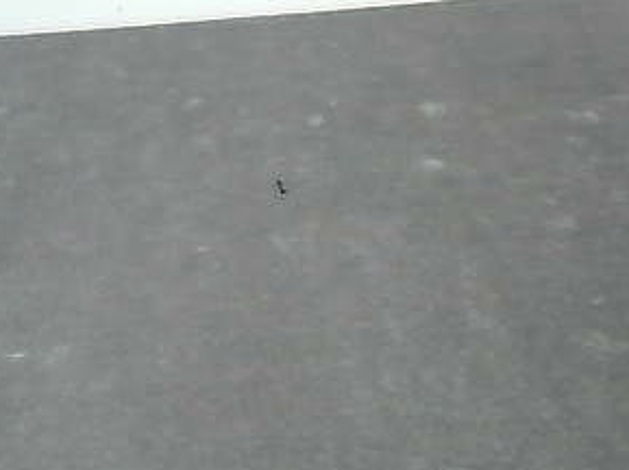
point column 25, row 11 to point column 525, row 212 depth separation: 24 centimeters.
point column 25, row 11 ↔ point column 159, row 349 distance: 41 centimeters.
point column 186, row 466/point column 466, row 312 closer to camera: Point column 186, row 466.
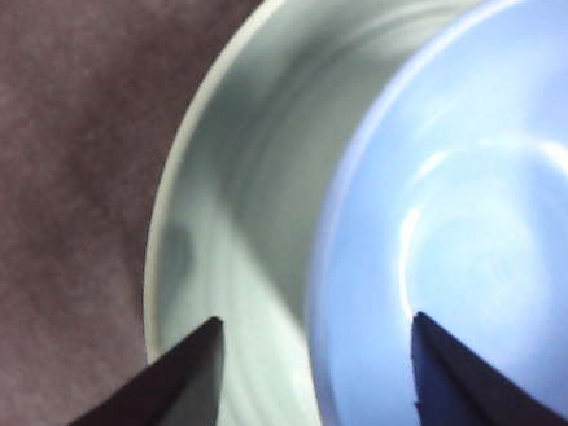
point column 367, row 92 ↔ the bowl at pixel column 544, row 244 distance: 7 centimeters.
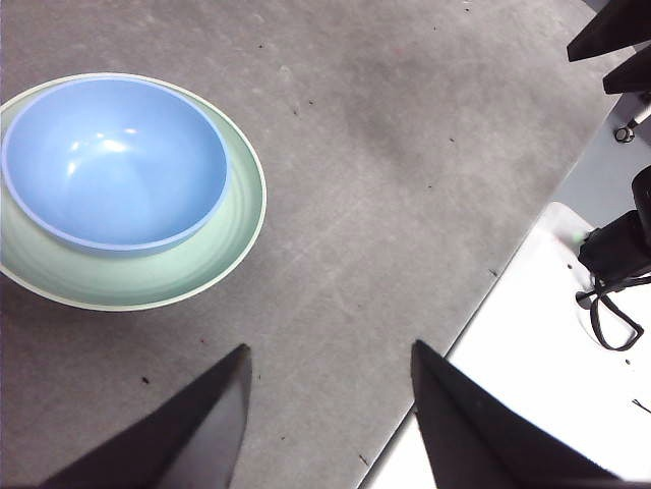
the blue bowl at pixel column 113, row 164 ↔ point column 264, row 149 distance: 13 centimeters.
